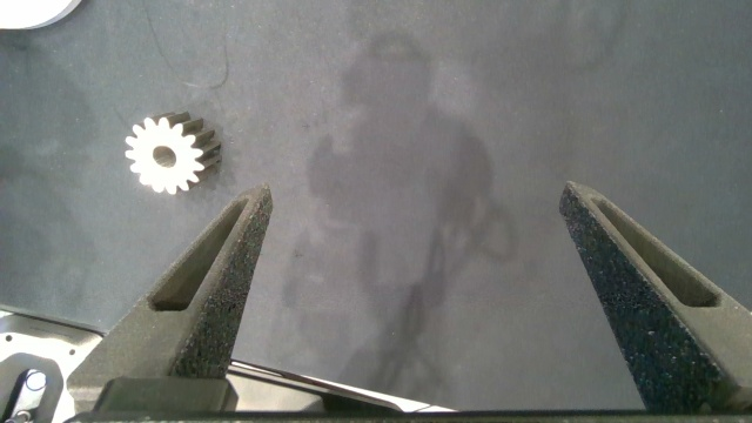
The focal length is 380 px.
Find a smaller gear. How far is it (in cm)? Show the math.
Pixel: (173, 154)
Edges: (139, 180), (201, 119)
Size in pixels = sqrt((201 - 139)^2 + (180 - 119)^2) = 87 px
Actual size ≈ 5.7 cm
Depth = focal length * actual size / size in pixels = 380 * 5.7 / 87 = 24.9 cm
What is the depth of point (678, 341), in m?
0.074
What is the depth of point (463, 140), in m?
0.270
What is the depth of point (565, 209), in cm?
12.5
